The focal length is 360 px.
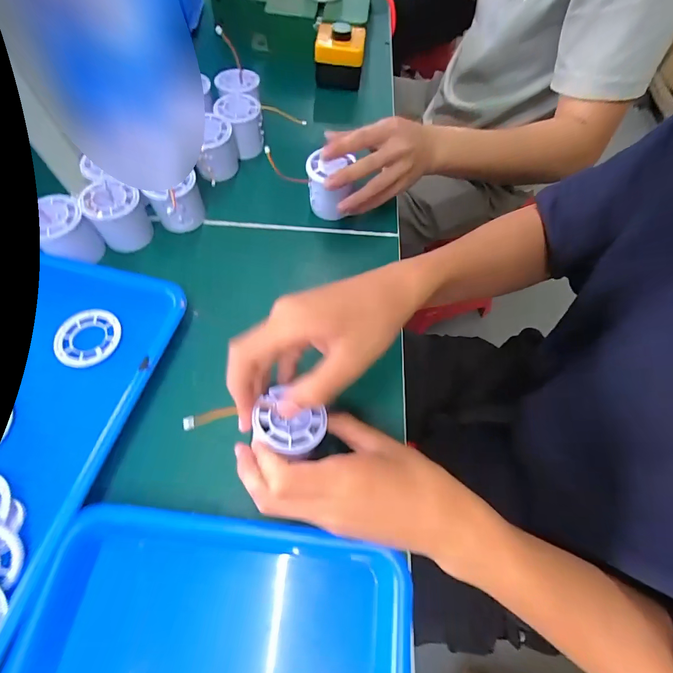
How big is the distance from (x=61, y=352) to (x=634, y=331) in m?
0.485

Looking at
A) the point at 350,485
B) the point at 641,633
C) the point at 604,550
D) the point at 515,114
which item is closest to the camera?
the point at 350,485

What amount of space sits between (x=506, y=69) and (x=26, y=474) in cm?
81.8

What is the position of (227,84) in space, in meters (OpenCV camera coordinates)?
(-0.138, -0.319, 0.451)

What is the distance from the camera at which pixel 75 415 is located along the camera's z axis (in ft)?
1.030

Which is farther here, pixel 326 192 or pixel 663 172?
pixel 326 192

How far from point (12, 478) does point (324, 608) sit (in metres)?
0.266

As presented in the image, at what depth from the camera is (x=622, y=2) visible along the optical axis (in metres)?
0.383

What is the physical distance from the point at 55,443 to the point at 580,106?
69.5 centimetres

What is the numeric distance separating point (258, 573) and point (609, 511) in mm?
278

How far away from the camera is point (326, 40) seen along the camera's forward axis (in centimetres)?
51.0

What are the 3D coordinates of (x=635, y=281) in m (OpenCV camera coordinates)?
(0.219, -0.040, 0.261)

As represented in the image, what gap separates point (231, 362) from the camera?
23.4 cm

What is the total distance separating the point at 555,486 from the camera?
342 millimetres

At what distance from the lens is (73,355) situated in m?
0.331

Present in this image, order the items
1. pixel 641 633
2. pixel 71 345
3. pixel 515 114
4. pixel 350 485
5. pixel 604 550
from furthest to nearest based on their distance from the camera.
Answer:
pixel 515 114 → pixel 71 345 → pixel 604 550 → pixel 641 633 → pixel 350 485

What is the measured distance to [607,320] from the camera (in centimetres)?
29.5

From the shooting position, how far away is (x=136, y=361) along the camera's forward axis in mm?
329

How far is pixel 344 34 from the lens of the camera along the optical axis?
50.9 centimetres

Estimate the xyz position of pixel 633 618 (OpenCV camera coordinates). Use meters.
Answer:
(0.207, 0.196, 0.249)

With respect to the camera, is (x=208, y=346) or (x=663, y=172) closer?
(x=663, y=172)

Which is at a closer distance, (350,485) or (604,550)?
(350,485)

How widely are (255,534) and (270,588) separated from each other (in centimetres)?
4.5
